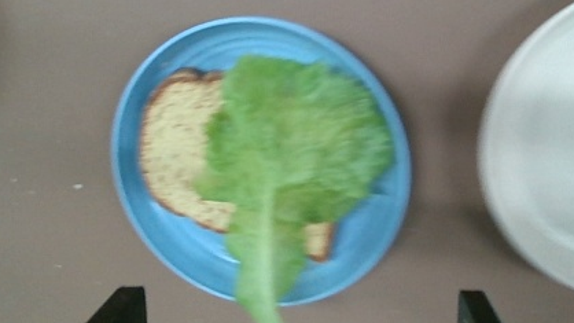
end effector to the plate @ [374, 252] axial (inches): 7
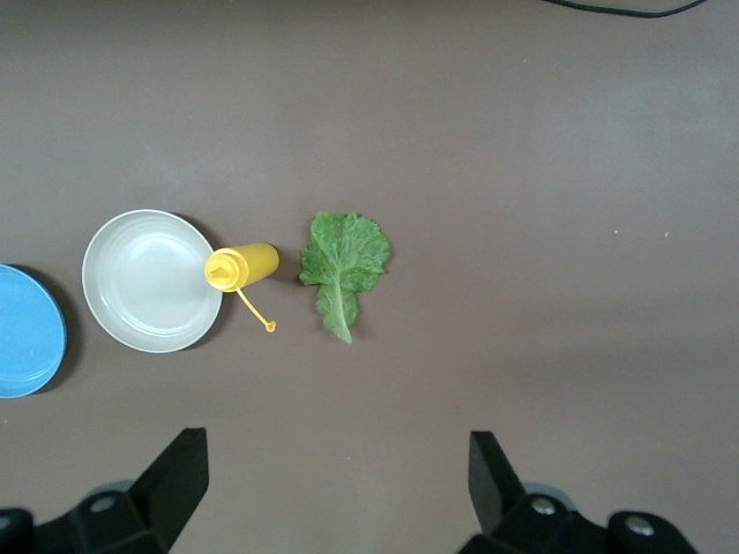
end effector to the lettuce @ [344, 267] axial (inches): 17
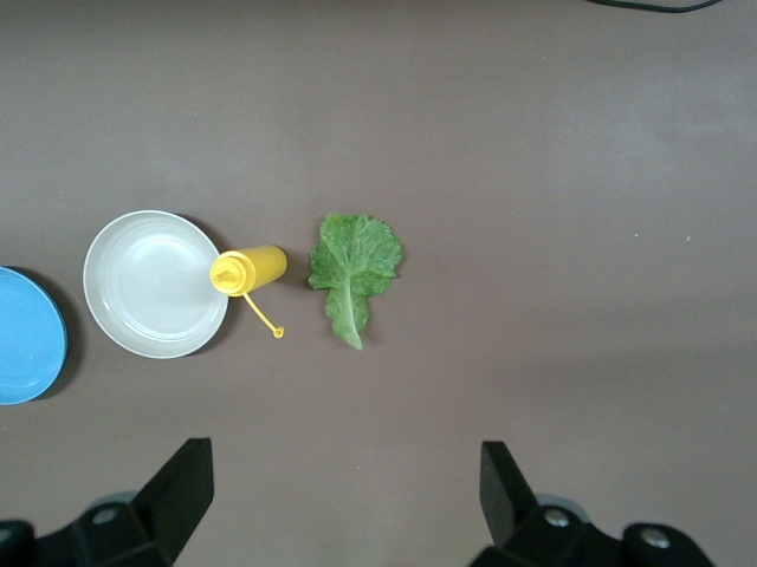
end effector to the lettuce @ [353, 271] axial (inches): 17
